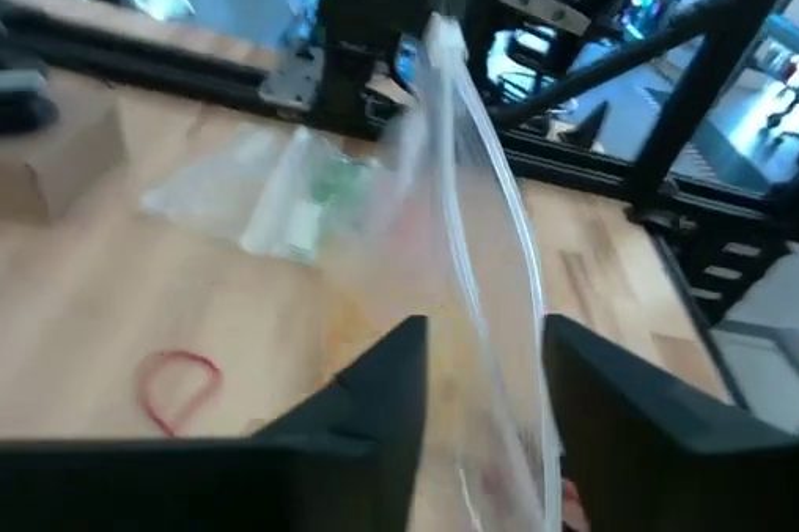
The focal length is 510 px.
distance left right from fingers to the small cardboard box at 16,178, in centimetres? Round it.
Left 29 centimetres

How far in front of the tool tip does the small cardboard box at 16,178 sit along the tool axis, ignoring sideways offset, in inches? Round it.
9 inches

